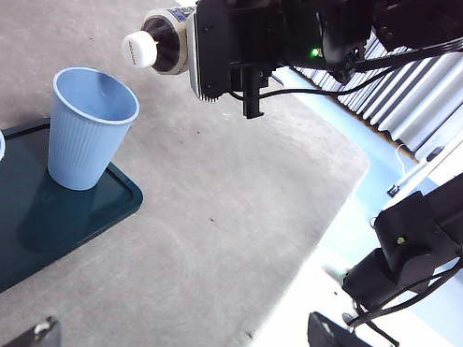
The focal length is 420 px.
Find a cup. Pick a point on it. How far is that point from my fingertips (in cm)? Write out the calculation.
Where the fingertips would meet: at (188, 327), depth ≈ 12.3 cm
Cup: at (95, 108), depth ≈ 45.9 cm
Ahead = object depth - fingertip depth = 45.9 - 12.3 = 33.6 cm
Right of the fingertips ≈ -9.7 cm
Down from the fingertips ≈ -15.6 cm
Total distance = sqrt(ahead^2 + right^2 + down^2) = sqrt(33.6^2 + (-9.7)^2 + (-15.6)^2) = 38.3 cm
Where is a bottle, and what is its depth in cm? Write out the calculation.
Position in the image: (157, 47)
Edge pixels: (131, 34), (186, 41)
Size in pixels = sqrt((186 - 131)^2 + (41 - 34)^2) = 55 px
True size ≈ 4.8 cm
Distance = focal length * true size / size in pixels = 420 * 4.8 / 55 = 36.7 cm
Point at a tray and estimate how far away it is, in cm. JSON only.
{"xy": [33, 220], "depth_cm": 41.8}
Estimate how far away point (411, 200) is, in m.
0.522
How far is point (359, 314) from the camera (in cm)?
54.8
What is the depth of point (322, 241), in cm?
62.6
